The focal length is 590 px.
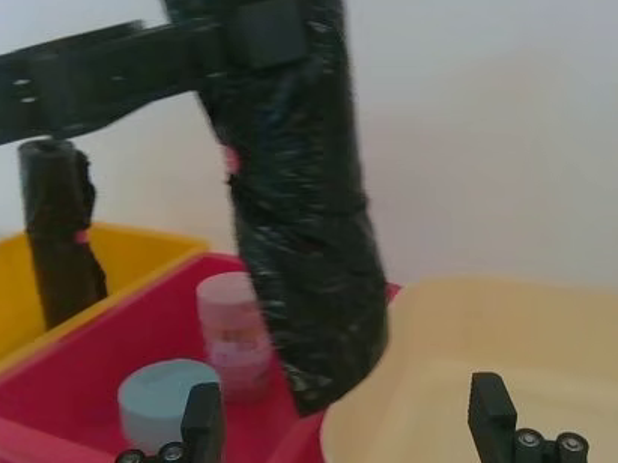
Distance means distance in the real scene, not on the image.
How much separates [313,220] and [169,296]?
0.910 feet

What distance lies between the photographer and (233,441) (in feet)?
1.236

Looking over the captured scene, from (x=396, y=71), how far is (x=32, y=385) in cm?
34.8

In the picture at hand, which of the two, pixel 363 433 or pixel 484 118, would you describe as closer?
pixel 363 433

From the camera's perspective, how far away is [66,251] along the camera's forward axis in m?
0.459

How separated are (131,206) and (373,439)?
1.293 ft

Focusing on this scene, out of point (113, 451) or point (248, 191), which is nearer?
point (248, 191)

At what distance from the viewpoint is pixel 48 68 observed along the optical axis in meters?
0.158

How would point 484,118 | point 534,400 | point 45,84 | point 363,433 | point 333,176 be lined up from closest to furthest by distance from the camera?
point 45,84 < point 333,176 < point 363,433 < point 534,400 < point 484,118

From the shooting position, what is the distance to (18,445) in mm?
272

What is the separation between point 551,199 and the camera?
0.469 metres

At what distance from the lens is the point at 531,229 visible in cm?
48.2

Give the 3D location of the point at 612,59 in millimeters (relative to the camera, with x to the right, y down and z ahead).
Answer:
(215, -121, 421)

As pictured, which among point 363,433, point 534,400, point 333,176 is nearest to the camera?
point 333,176

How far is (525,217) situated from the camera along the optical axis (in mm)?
482

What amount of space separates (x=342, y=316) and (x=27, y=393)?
0.222m

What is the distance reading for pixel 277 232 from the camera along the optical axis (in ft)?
0.649

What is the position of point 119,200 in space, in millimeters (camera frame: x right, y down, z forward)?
(-203, -32, 643)

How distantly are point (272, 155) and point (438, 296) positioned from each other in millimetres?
277

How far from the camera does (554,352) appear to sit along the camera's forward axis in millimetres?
421

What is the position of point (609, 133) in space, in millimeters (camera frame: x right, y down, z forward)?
(222, -73, 437)

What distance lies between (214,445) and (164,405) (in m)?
0.128

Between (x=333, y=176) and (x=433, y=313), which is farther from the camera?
(x=433, y=313)
